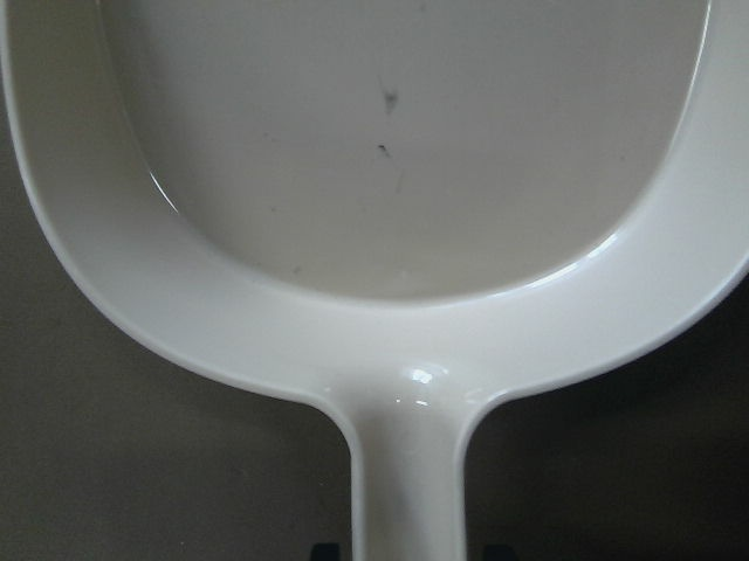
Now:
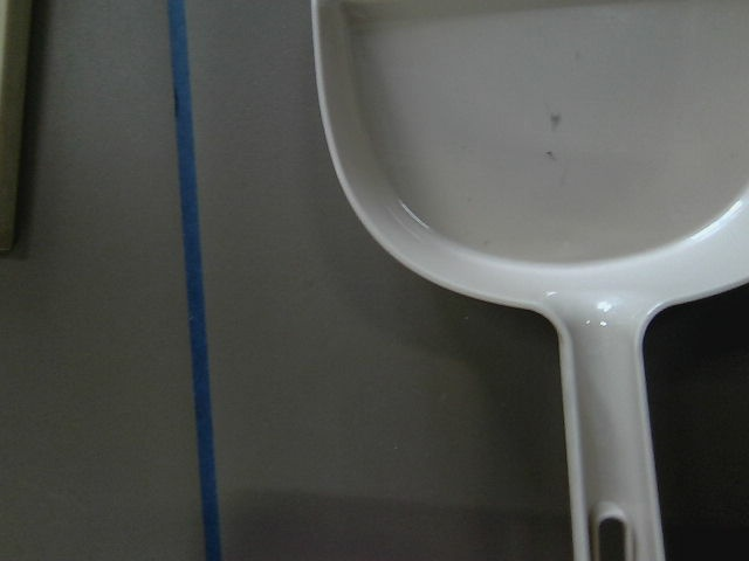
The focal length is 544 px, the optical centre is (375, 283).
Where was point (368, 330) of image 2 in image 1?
[138, 386]
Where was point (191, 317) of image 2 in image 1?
out of view
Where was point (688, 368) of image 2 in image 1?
[558, 438]
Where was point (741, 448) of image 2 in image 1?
[619, 536]
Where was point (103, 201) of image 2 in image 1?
out of view
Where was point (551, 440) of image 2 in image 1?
hidden
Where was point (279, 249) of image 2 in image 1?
[6, 271]
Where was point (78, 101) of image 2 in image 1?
out of view
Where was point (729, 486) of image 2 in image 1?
out of view
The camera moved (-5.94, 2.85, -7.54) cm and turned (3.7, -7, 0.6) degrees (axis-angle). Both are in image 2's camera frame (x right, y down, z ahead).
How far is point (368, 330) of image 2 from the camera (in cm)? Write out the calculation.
Match in image 1: (138, 386)
Lens distortion: small
With the camera's turn undone = (138, 386) rotated by (-3.7, 7, -0.6) degrees = (212, 420)
Shift in x = 212 - 368 = -156 px
Pixels from centre = 212 - 375 = -163 px
Depth = (focal length · move right - pixels from centre · move ahead) / shift = (544 · (-5.94) - (-163) · (-7.54)) / (-156) = (-3231.36 - 1229.02) / (-156) = -4460.38 / (-156) = 28.6 cm
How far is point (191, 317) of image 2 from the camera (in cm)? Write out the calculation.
Match in image 1: out of view, so can't triangulate
Depth by eye ≈ 30.1 cm
